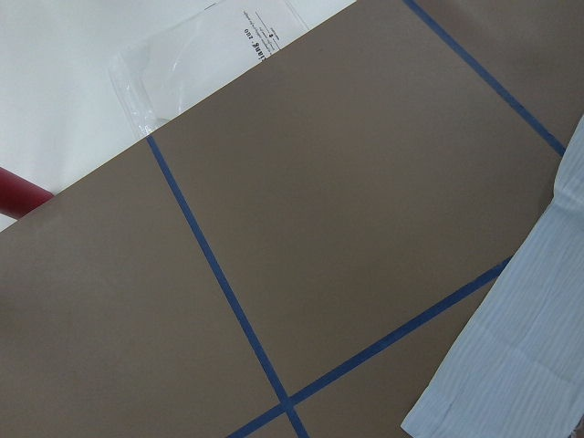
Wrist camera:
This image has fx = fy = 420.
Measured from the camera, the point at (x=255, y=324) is 480 mm away.
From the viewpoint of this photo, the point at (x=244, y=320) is 484 mm away.
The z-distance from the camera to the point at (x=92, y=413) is 487 mm.
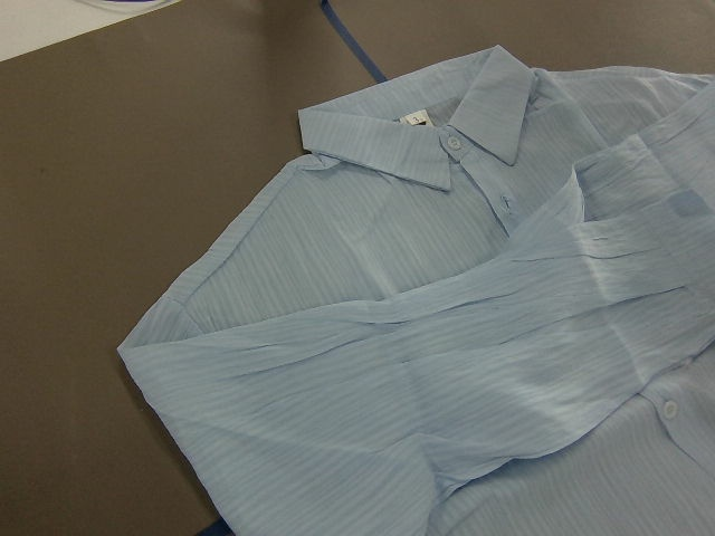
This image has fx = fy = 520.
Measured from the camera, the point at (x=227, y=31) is 460 mm away.
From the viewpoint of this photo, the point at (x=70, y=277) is 354 mm away.
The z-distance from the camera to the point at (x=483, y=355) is 353 mm.
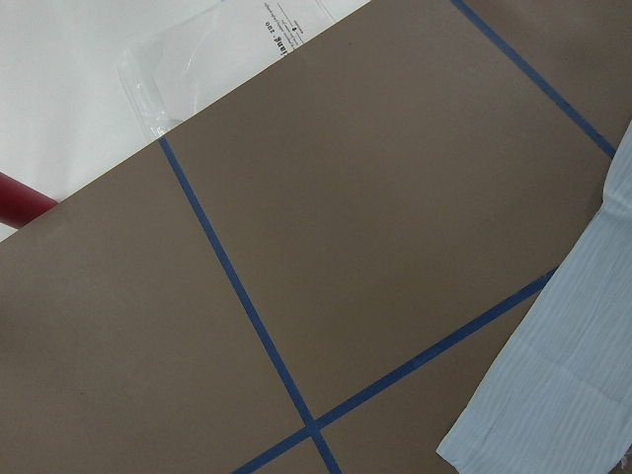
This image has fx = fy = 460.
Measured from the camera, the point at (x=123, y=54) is 790 mm away.
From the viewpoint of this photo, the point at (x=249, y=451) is 449 mm away.
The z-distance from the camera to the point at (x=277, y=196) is 531 mm.
